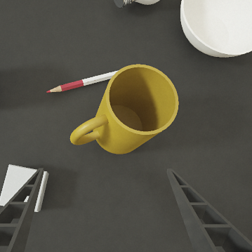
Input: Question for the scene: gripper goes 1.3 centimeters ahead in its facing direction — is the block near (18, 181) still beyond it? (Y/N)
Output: Y
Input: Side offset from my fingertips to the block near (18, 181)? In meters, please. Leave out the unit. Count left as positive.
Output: 0.092
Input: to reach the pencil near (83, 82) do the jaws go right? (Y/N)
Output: N
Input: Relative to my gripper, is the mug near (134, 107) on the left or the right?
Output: right
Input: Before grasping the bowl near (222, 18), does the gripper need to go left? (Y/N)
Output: N
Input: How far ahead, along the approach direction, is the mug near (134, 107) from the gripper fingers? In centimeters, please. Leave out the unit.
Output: 12.1
